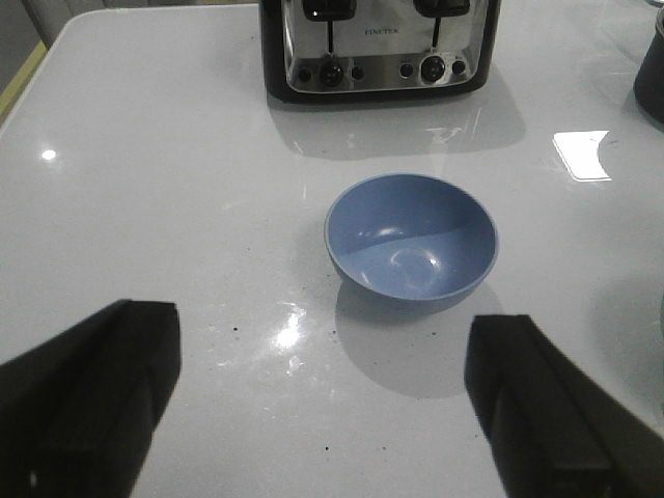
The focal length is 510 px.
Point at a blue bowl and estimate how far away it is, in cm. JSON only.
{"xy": [411, 241], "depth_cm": 45.5}
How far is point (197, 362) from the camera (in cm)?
38.5
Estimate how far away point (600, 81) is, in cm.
63.9
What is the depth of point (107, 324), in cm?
9.6
